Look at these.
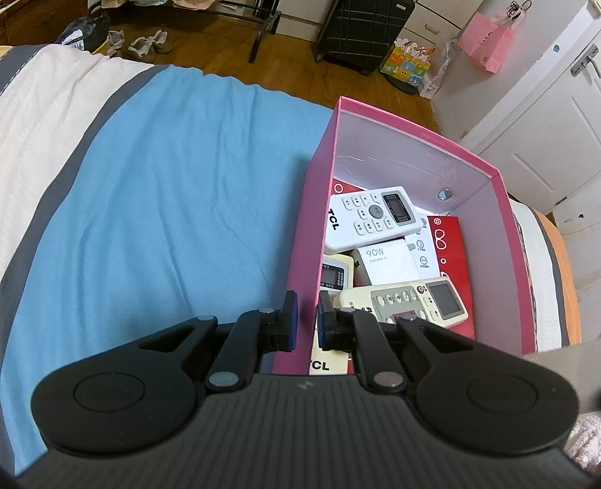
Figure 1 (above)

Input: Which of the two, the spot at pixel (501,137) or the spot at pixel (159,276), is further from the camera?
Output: The spot at pixel (501,137)
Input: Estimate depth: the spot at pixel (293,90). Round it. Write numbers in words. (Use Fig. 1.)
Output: One hundred nine centimetres
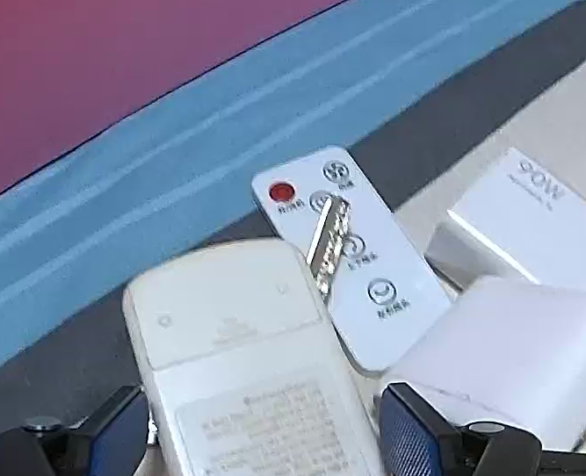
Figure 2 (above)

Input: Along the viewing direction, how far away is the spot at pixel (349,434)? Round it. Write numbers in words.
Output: Fourteen centimetres
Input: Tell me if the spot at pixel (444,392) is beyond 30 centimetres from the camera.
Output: No
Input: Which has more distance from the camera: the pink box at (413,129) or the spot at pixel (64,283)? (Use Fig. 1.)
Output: The pink box at (413,129)
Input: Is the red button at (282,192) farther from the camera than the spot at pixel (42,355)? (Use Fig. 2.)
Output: Yes
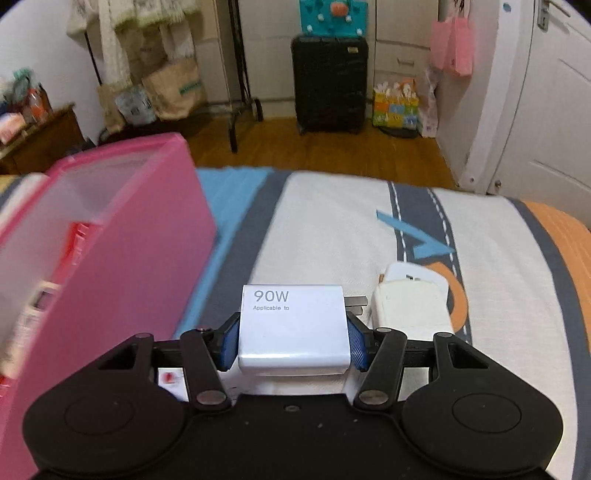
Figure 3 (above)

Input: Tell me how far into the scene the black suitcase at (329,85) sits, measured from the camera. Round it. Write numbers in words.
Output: One hundred fourteen centimetres
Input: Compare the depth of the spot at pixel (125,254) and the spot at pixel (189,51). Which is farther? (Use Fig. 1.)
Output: The spot at pixel (189,51)
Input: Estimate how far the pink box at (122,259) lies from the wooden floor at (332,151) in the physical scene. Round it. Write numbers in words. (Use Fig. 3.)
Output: One hundred twenty-four centimetres
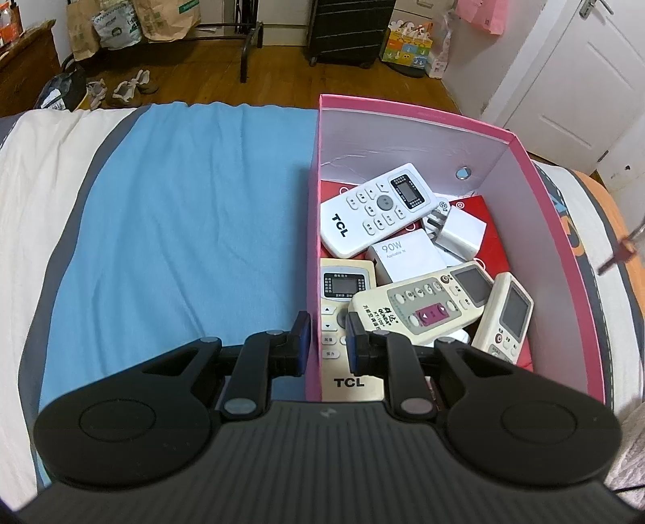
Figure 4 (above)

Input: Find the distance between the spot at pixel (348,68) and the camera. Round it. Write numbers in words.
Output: One hundred thirty-one centimetres
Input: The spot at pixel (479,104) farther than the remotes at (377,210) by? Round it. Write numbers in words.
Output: Ninety centimetres
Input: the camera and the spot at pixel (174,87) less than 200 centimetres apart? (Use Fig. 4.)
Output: Yes
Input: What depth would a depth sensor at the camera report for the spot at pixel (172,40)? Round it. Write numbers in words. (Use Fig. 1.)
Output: One hundred centimetres
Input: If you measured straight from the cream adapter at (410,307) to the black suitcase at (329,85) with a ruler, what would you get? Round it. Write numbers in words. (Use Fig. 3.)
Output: One hundred thirty-one centimetres
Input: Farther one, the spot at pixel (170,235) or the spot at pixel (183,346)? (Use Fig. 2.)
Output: The spot at pixel (170,235)
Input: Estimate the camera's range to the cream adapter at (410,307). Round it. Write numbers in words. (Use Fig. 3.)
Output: Seventeen centimetres
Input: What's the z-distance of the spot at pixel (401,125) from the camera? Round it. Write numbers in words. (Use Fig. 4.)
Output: Twenty-six centimetres
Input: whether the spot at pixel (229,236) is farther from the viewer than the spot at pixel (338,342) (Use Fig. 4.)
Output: Yes
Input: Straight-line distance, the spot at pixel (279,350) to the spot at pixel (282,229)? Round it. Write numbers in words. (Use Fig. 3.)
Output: Eighteen centimetres
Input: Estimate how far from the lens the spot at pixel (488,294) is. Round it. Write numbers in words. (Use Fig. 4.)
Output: Twenty-three centimetres
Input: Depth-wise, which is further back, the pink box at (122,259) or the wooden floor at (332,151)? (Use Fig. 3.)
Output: The wooden floor
